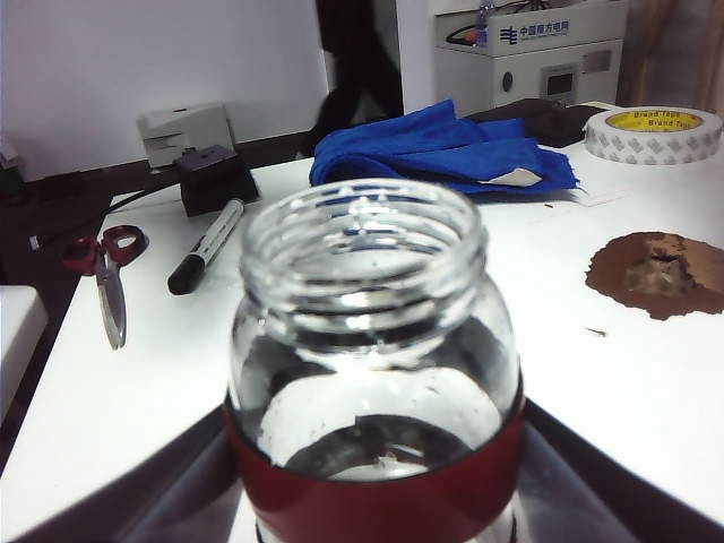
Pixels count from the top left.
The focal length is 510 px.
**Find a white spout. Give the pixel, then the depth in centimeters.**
I can't find the white spout in this picture.

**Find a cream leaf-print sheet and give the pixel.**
There isn't a cream leaf-print sheet in this view.

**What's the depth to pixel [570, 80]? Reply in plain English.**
Looks like 155.4cm.

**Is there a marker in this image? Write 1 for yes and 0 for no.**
1

